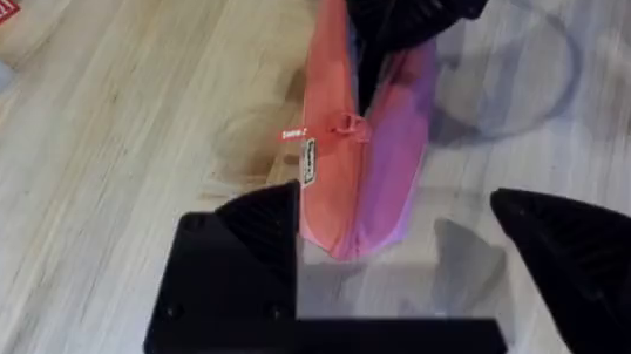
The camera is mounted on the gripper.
i need the depth for the bag at (380, 168)
Tell me briefly.
About 26.5 cm from the camera.

What's the distance from my viewpoint to pixel (518, 116)? Tell me briefly.
About 34.1 cm.

At what distance from the camera does pixel (130, 258) appear? Tell me briefly.
About 31.7 cm from the camera.

Where along the depth axis is pixel (229, 141), counting from the camera? Tell me briefly.
Somewhere near 34.1 cm.

Where along the depth axis is pixel (5, 297), counting from the camera? Tell me briefly.
About 31.1 cm from the camera.

Could you figure out which of pixel (344, 126) and pixel (1, 140) is farther away? Answer in a sentence.
Pixel (1, 140) is the farther one.

